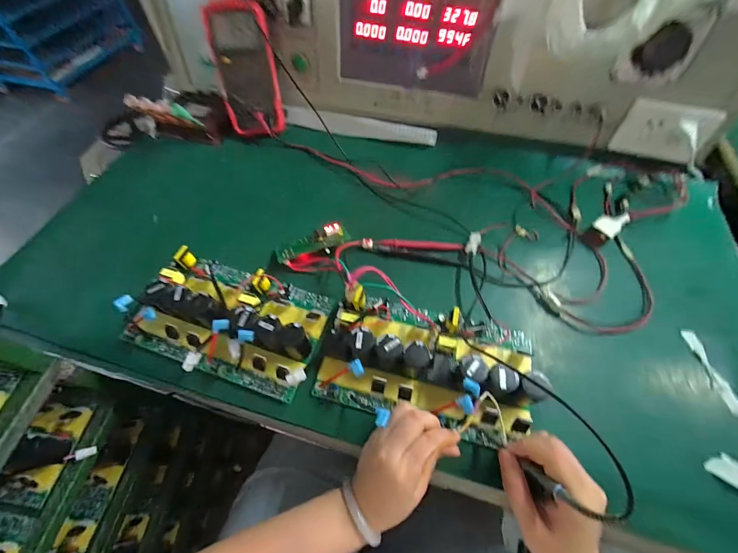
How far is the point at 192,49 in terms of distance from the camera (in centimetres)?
61.7

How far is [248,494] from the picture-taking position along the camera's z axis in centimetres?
45.8

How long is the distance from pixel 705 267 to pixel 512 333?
31.8cm

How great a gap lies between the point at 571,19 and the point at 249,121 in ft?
1.68

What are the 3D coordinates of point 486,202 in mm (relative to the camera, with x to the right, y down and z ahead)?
(187, -119, 500)

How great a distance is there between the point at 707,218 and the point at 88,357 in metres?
0.88

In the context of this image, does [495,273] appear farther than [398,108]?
No

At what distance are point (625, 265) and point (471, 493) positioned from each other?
1.172ft

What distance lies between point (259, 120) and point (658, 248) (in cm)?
72.2

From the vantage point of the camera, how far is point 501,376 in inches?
12.58

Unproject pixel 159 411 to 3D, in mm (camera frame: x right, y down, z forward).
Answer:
(-373, 240, 558)

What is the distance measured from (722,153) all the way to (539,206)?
1.482ft

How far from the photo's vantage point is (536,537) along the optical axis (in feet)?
0.88

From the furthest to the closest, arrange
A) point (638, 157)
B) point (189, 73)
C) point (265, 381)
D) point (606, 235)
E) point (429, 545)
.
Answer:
point (189, 73) → point (429, 545) → point (638, 157) → point (606, 235) → point (265, 381)

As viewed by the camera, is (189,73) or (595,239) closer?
(595,239)

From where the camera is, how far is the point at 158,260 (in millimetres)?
472

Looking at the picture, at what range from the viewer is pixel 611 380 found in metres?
0.45

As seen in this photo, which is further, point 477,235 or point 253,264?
point 253,264

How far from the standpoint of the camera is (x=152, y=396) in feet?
1.80

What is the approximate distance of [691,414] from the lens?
0.37m

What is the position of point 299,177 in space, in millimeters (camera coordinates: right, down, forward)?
(-126, -181, 569)

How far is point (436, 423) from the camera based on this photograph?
1.022 ft

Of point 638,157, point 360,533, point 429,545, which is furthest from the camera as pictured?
point 429,545
